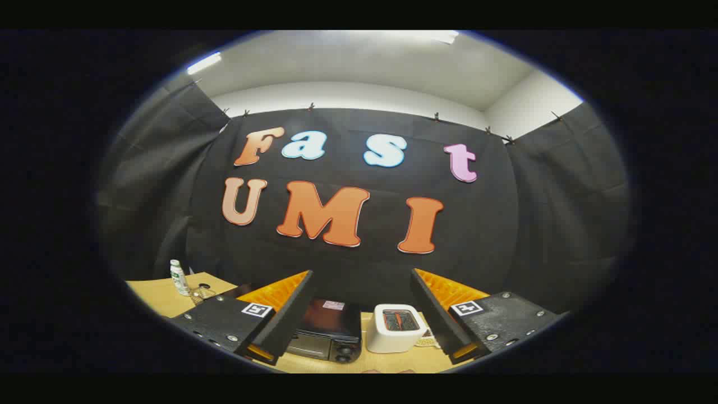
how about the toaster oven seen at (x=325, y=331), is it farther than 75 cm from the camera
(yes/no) No
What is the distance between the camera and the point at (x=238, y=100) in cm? 156.3 cm
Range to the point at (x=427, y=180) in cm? 77.9 cm
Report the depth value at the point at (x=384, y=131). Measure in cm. 83.6 cm
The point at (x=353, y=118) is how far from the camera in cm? 85.7 cm
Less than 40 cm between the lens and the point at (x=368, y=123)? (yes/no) No
